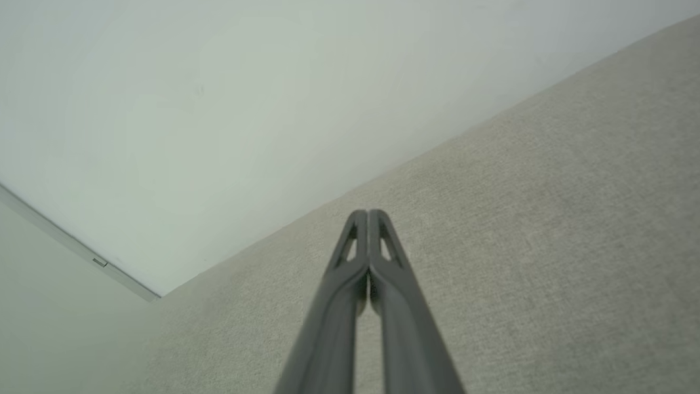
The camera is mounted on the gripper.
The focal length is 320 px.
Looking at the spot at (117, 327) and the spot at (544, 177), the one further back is the spot at (117, 327).
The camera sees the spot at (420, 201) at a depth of 13.3 inches.
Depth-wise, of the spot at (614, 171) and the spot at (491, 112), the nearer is the spot at (614, 171).
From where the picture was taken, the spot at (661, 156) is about 8.0 inches away.
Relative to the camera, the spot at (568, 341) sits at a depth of 6.3 inches.
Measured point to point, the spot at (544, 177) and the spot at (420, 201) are 4.7 inches apart.
